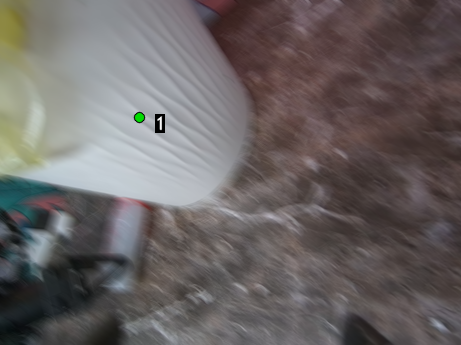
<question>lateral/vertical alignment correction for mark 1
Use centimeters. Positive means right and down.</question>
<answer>(-7.5, -6.4)</answer>
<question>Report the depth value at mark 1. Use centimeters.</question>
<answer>17.9</answer>
